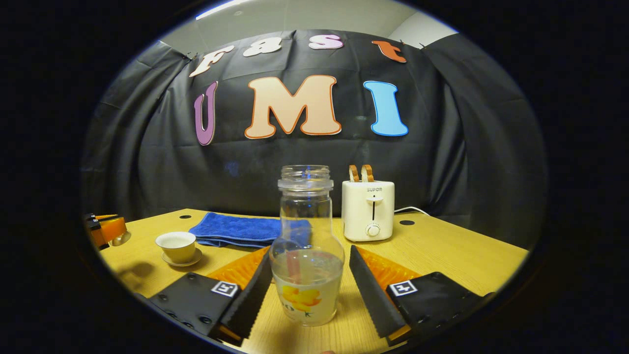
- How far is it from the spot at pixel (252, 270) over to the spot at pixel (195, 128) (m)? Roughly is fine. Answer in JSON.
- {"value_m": 0.74}
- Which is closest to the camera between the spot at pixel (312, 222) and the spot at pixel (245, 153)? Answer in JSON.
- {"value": "spot at pixel (312, 222)"}
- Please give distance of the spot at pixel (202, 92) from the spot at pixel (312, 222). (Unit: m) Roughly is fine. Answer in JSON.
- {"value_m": 0.89}
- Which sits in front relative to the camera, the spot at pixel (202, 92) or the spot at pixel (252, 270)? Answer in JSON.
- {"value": "spot at pixel (252, 270)"}
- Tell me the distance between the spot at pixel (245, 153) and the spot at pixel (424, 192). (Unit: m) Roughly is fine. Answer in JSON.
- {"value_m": 0.75}
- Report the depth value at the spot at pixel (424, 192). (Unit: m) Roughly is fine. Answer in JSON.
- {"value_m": 0.54}
